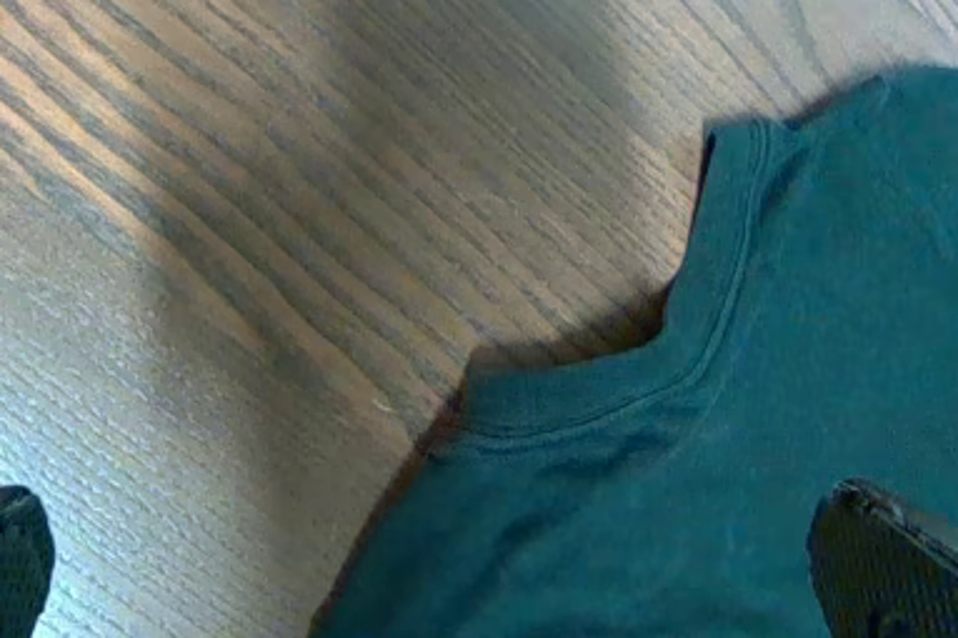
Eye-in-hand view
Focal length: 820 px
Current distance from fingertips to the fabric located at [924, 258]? 31.8 cm.
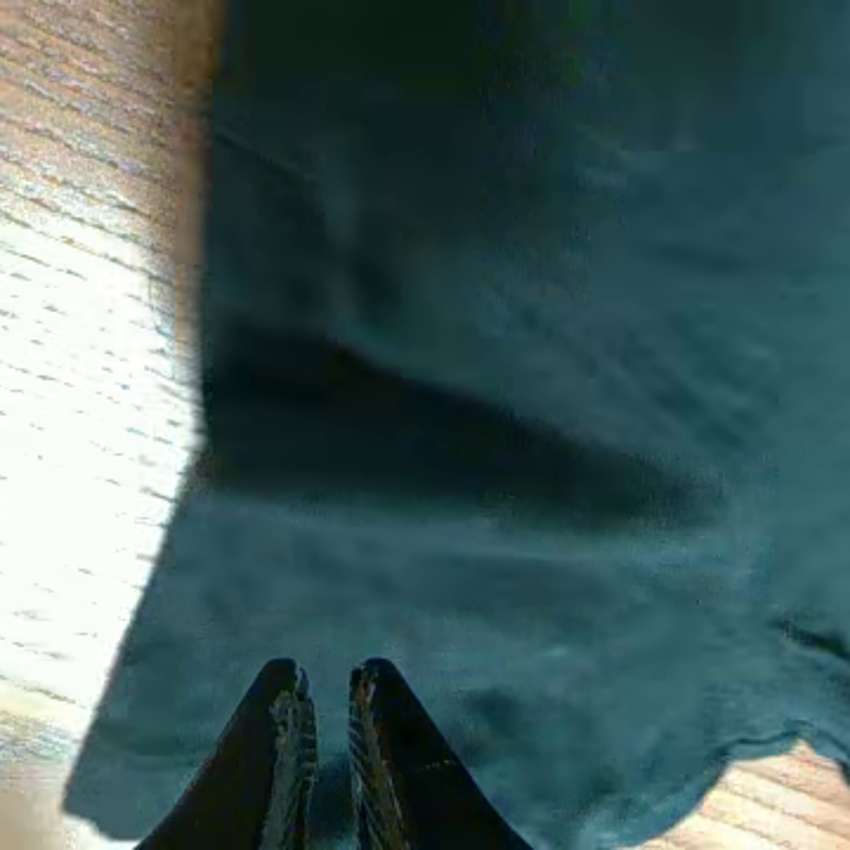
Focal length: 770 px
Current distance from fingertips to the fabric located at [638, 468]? 9.0 cm.
